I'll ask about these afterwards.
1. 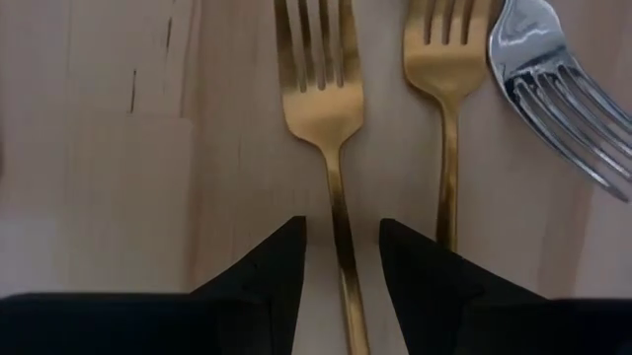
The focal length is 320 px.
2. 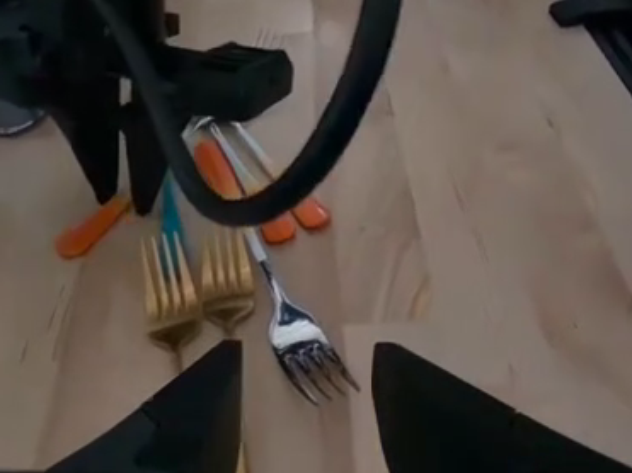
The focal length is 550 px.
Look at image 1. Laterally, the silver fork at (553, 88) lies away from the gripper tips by 2.5 in right.
